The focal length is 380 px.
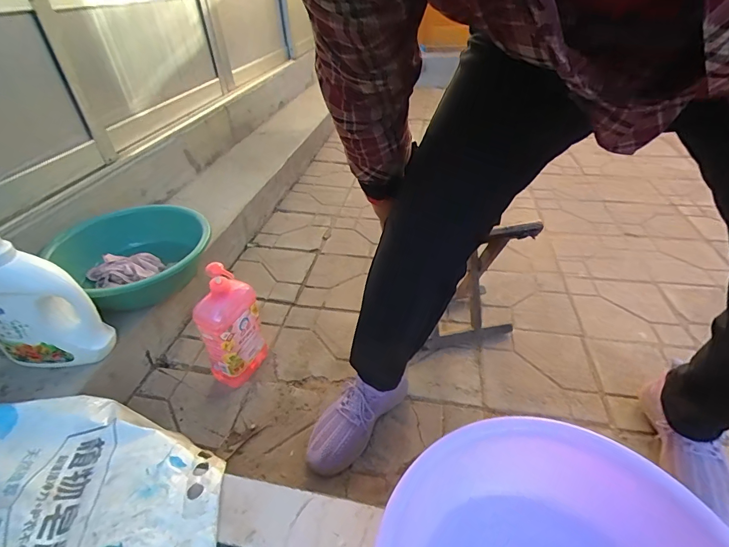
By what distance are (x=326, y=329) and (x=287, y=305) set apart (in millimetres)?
154

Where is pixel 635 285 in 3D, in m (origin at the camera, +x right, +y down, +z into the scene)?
(0.769, 0.033, 1.091)

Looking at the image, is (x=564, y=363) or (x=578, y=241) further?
(x=578, y=241)

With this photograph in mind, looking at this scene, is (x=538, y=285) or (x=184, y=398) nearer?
(x=184, y=398)

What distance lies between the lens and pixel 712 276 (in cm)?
112.1

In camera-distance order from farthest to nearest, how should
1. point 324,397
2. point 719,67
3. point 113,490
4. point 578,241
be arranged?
point 578,241 → point 324,397 → point 113,490 → point 719,67

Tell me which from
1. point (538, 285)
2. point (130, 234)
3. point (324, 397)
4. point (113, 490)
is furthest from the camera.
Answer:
point (538, 285)

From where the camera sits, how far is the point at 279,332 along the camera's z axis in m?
0.958

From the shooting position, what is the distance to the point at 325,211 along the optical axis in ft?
4.940

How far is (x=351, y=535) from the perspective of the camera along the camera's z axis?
47.7 centimetres

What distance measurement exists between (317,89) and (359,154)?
2333mm

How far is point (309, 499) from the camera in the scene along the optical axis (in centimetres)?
51.1

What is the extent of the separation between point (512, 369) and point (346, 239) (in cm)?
67.6

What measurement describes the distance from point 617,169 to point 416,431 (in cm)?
153.6

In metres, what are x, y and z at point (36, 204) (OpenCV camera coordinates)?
(-0.752, -0.158, 0.882)

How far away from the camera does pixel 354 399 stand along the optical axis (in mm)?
687

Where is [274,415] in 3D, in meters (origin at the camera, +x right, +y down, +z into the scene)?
(-0.178, 0.282, 0.762)

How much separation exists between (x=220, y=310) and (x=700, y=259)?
1412 mm

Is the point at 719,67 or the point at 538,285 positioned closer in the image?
the point at 719,67

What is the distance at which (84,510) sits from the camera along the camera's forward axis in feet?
1.715

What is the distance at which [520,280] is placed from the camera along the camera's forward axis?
1104 mm

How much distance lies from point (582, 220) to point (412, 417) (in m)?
1.083

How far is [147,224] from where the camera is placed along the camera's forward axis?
98.0cm
